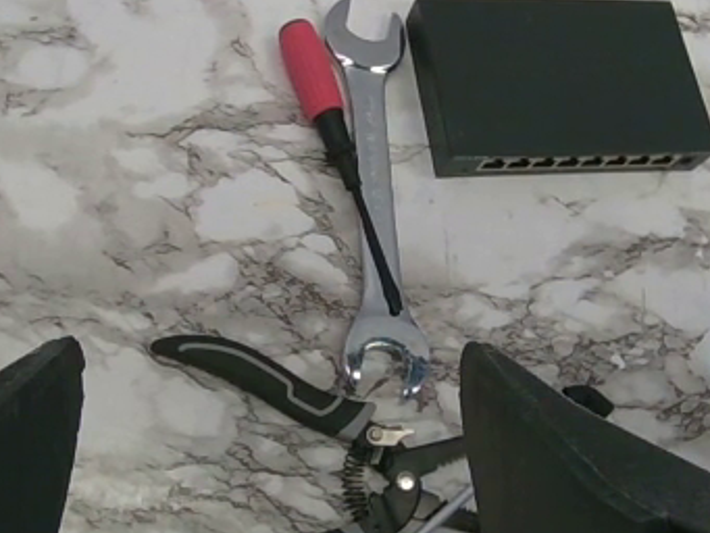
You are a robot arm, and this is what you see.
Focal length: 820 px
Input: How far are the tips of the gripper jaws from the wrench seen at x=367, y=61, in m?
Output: 0.322 metres.
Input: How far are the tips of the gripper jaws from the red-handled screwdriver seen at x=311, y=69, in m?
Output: 0.299 metres.
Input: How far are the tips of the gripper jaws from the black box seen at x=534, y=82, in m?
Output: 0.335 metres.
